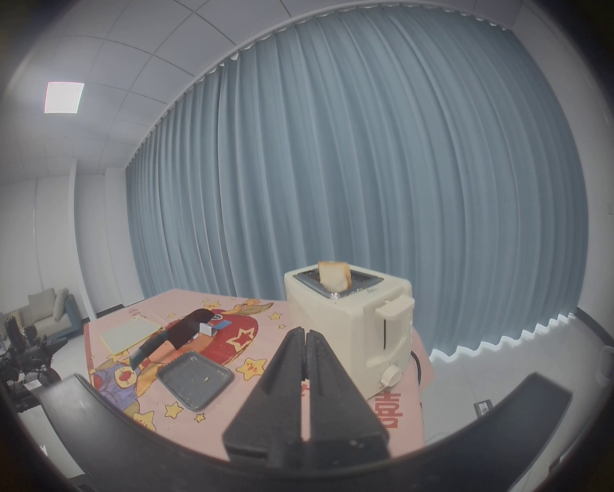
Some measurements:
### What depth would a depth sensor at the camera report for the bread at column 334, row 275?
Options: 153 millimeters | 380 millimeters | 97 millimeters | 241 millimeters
241 millimeters

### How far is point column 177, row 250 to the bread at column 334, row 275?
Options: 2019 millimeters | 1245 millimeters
2019 millimeters

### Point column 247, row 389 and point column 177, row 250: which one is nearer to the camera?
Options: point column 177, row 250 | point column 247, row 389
point column 247, row 389

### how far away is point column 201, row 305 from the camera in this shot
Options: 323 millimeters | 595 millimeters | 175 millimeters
595 millimeters

